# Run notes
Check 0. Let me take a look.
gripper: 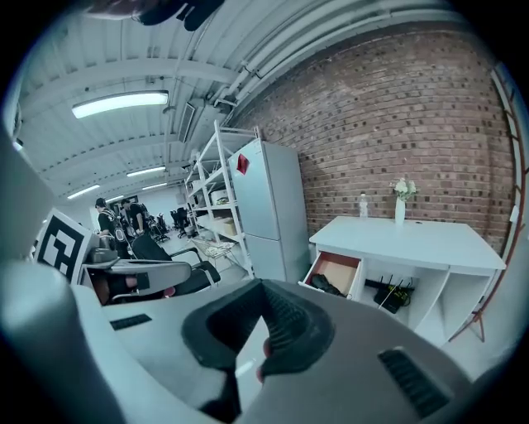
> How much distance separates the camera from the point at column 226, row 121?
1.84 m
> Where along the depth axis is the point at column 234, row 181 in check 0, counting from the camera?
1.23 m
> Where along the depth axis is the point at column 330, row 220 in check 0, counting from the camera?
1.21 m
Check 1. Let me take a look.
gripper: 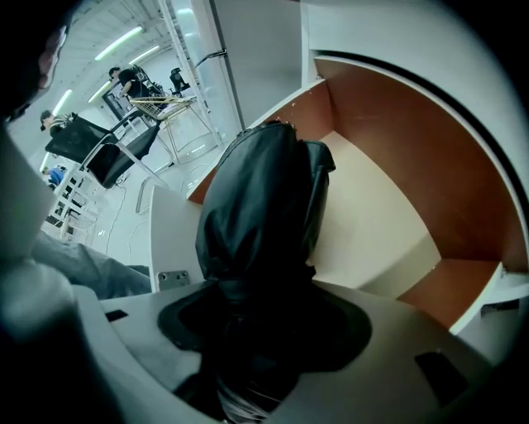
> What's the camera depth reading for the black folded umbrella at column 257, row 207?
0.07 m
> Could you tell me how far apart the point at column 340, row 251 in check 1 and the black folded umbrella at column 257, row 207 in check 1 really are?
0.14 m
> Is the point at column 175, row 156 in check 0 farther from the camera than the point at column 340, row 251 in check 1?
yep
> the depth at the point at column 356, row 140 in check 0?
0.81 m
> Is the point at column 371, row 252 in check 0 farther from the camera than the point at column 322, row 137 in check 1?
yep
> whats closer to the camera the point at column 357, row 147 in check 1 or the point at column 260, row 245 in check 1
the point at column 260, row 245 in check 1
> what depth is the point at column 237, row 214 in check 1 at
0.08 m
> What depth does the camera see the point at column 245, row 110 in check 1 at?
0.38 m
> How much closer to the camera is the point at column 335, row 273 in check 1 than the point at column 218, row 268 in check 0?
1.76 m
